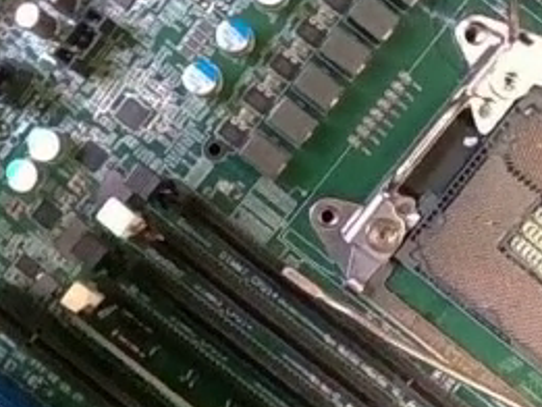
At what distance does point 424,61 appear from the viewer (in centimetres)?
20.1

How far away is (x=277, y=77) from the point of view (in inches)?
7.96

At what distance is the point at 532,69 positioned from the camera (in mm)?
198

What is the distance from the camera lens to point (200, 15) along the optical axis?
0.202 meters

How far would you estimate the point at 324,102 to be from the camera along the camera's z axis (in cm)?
19.6

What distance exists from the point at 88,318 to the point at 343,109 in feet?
0.270

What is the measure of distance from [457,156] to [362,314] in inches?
1.78

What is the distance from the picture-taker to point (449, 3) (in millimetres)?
200

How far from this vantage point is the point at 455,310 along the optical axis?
20.3 cm

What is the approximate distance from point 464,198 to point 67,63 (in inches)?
3.95

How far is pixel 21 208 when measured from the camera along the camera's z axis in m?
0.206

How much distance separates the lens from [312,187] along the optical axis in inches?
8.00

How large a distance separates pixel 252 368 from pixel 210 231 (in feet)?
0.117

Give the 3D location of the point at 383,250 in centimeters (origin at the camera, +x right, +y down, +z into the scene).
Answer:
(2.7, 1.1, 19.9)

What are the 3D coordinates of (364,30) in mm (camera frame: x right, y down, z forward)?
(22, -41, 195)

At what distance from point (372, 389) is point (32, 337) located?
8.5 centimetres

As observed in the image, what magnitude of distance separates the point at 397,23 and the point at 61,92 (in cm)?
8.5

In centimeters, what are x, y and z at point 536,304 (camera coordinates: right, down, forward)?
(6.5, 2.5, 20.1)
